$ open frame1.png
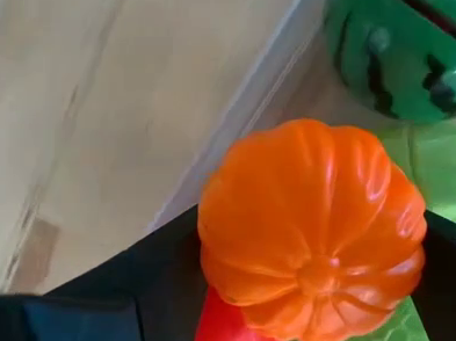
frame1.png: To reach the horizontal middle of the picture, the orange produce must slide left.
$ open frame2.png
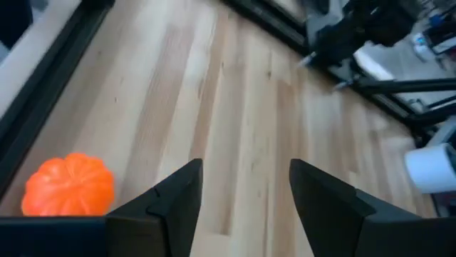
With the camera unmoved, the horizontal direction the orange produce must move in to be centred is right.
